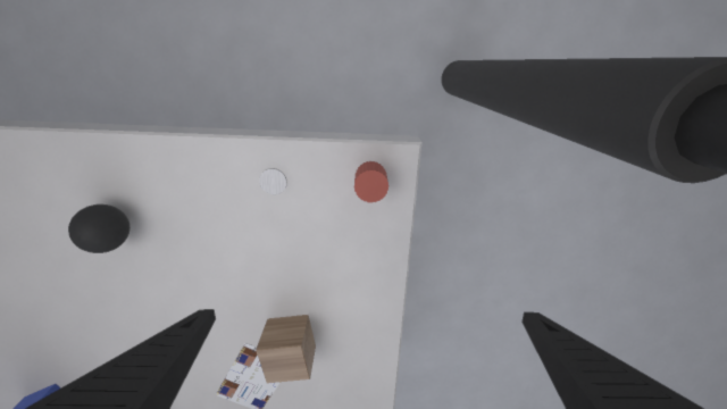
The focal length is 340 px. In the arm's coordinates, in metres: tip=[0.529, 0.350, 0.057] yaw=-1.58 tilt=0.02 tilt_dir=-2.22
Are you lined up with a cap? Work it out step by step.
Cap: pixel (370, 182)
Spot straight below the gripper: (366, 177)
Gap right in the image ≈ 0.004 m
Gap up in the image ≈ -0.004 m
Image right, in the arm's axes = (cos(yaw), sin(yaw)) = (cos(-1.58), sin(-1.58)) = (-0.009, -1.000)
Image up, in the arm's axes = (-sin(yaw), cos(yaw)) = (1.000, -0.009)
Move = gap right · image right + gap up · image up = 0.004 · (-0.009, -1.000) + (-0.004) · (1.000, -0.009) = (-0.004, -0.004) m
New position = tip + move = (0.529, 0.350) + (-0.004, -0.004) = (0.525, 0.346) m
Length of the move = √((-0.004)² + (-0.004)²) = 0.006 m
Lined up (within 0.02 m)? 0.006 < 0.02, so yes
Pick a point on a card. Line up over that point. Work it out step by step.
Card: pixel (247, 381)
Spot straight below the gripper: (366, 177)
Gap right in the image ≈ -0.128 m
Gap up in the image ≈ -0.237 m
Image right, in the arm's axes = (cos(yaw), sin(yaw)) = (cos(-1.58), sin(-1.58)) = (-0.009, -1.000)
Image up, in the arm's axes = (-sin(yaw), cos(yaw)) = (1.000, -0.009)
Move = gap right · image right + gap up · image up = -0.128 · (-0.009, -1.000) + (-0.237) · (1.000, -0.009) = (-0.236, 0.130) m
New position = tip + move = (0.529, 0.350) + (-0.236, 0.130) = (0.293, 0.480) m
Length of the move = √((-0.236)² + 0.130²) = 0.269 m
Lined up already (within 0.02 m)? 0.269 ≥ 0.02, so no
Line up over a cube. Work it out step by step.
Cube: pixel (286, 349)
Spot straight below the gripper: (366, 177)
Gap right in the image ≈ -0.069 m
Gap up in the image ≈ -0.152 m
Image right, in the arm's axes = (cos(yaw), sin(yaw)) = (cos(-1.58), sin(-1.58)) = (-0.009, -1.000)
Image up, in the arm's axes = (-sin(yaw), cos(yaw)) = (1.000, -0.009)
Move = gap right · image right + gap up · image up = -0.069 · (-0.009, -1.000) + (-0.152) · (1.000, -0.009) = (-0.151, 0.070) m
New position = tip + move = (0.529, 0.350) + (-0.151, 0.070) = (0.378, 0.420) m
Length of the move = √((-0.151)² + 0.070²) = 0.166 m
Lined up already (within 0.02 m)? 0.166 ≥ 0.02, so no
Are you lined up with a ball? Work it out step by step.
Ball: pixel (99, 228)
Spot straight below the gripper: (366, 177)
Gap right in the image ≈ -0.203 m
Gap up in the image ≈ -0.038 m
Image right, in the arm's axes = (cos(yaw), sin(yaw)) = (cos(-1.58), sin(-1.58)) = (-0.009, -1.000)
Image up, in the arm's axes = (-sin(yaw), cos(yaw)) = (1.000, -0.009)
Move = gap right · image right + gap up · image up = -0.203 · (-0.009, -1.000) + (-0.038) · (1.000, -0.009) = (-0.036, 0.203) m
New position = tip + move = (0.529, 0.350) + (-0.036, 0.203) = (0.493, 0.553) m
Length of the move = √((-0.036)² + 0.203²) = 0.206 m
Lined up (within 0.02 m)? 0.206 ≥ 0.02, so no
